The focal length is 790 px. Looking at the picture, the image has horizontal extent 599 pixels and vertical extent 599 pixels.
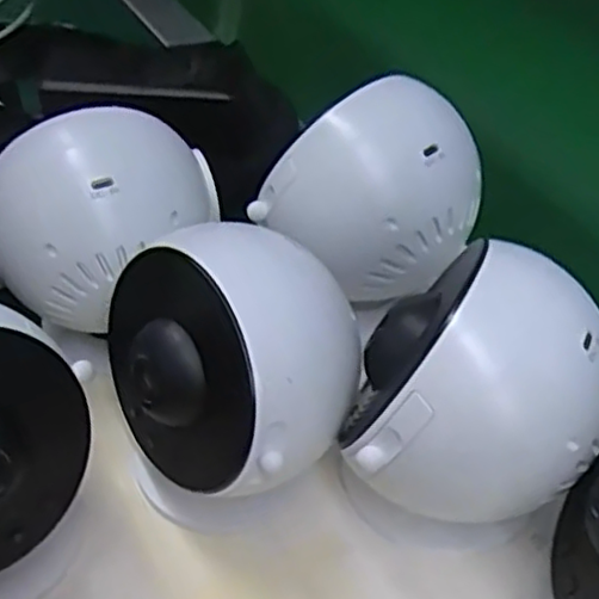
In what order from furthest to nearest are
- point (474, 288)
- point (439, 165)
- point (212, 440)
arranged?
point (439, 165) > point (212, 440) > point (474, 288)

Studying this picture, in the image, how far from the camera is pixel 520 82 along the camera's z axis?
6.173 feet

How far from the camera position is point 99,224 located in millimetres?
334

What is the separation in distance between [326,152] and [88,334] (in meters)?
0.14

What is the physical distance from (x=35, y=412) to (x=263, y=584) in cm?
12.2

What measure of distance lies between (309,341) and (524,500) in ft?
0.32

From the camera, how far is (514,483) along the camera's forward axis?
287mm

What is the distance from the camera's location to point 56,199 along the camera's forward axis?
335mm

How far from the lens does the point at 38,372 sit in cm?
28.3

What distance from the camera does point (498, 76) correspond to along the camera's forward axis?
2.03 metres

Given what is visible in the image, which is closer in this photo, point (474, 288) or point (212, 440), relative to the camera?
point (474, 288)

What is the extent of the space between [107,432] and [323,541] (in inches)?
4.63

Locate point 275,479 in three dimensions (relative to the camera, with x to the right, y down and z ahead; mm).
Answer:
(-10, 70, 301)

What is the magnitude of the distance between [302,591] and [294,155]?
0.19 m

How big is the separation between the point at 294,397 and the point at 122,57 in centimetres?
37.0

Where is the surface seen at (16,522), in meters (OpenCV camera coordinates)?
(-0.107, 0.084, 0.285)

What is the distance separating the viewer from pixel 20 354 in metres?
0.28

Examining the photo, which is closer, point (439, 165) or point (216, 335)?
point (216, 335)

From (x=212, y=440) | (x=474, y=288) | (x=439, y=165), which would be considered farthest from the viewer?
(x=439, y=165)

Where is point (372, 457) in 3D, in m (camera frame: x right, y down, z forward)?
(0.026, 0.057, 0.282)

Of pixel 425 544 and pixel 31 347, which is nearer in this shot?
pixel 31 347

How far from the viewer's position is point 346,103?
1.201 ft

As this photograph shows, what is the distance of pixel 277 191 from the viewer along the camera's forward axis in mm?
378
